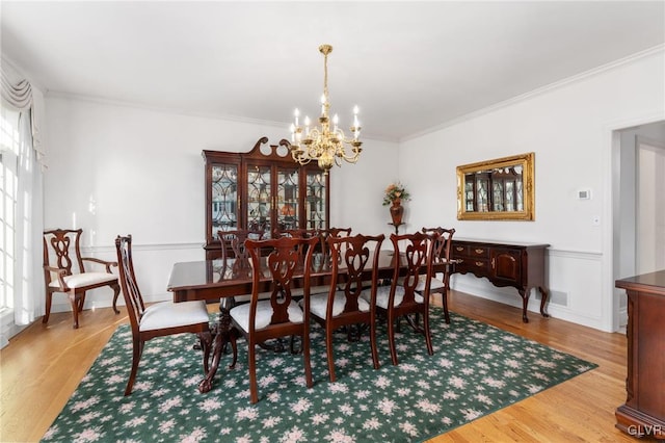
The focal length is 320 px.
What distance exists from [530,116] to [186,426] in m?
4.34

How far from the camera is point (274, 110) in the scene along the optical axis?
4254mm

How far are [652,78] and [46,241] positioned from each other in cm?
612

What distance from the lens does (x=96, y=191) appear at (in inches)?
153

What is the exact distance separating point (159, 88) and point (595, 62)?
14.4 feet

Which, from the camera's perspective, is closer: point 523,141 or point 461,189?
point 523,141

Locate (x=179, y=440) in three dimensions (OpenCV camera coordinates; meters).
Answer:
(-0.77, 1.10, 1.63)

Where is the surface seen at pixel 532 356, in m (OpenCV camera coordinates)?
(1.59, 1.07, 2.57)

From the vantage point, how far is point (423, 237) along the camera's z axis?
2.38 metres

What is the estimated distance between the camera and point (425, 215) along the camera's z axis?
527cm

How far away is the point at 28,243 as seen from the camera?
3.23 meters

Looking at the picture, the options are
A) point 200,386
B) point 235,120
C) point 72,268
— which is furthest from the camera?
point 235,120

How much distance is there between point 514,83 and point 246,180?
130 inches

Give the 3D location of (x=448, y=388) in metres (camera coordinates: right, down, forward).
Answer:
(0.75, 1.09, 2.10)

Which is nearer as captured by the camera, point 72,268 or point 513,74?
point 513,74

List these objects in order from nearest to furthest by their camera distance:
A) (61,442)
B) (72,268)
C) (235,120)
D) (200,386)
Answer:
(61,442)
(200,386)
(72,268)
(235,120)

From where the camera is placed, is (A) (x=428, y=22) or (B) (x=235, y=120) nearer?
(A) (x=428, y=22)

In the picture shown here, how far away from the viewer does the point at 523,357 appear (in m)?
2.55

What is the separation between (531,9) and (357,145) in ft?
4.87

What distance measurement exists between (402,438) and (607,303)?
274cm

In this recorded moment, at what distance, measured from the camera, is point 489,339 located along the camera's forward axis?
2.90 m

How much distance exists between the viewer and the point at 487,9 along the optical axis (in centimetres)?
221

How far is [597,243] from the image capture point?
319 centimetres
